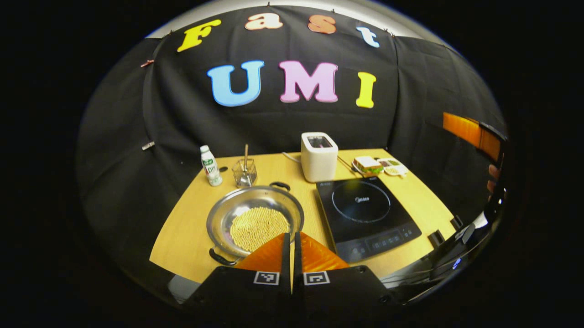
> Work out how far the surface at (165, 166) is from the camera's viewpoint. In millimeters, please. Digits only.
711
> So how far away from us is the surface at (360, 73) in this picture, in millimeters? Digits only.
730
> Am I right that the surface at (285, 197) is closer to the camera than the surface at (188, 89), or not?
yes
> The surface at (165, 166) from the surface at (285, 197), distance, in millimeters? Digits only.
876
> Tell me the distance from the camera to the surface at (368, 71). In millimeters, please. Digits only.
723
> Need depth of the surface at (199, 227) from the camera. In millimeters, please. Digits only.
381
